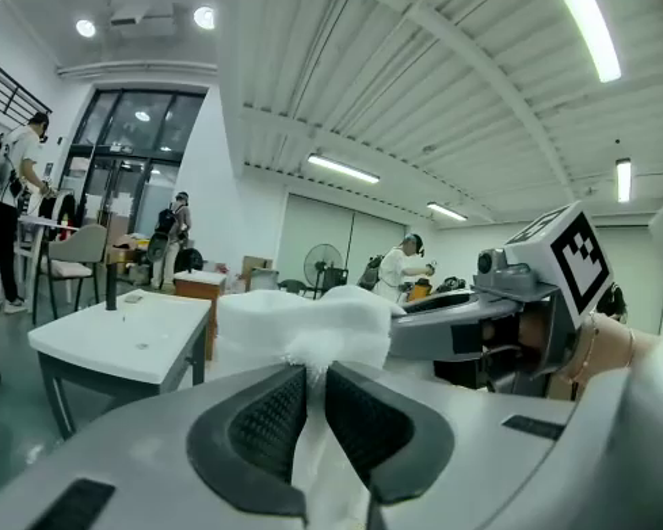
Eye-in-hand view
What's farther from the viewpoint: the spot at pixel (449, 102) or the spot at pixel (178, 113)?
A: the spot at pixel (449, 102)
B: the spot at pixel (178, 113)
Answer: B
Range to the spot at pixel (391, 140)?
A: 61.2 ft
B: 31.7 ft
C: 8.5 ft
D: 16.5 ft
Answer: C
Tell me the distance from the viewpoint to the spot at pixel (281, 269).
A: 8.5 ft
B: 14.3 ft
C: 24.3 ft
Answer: B
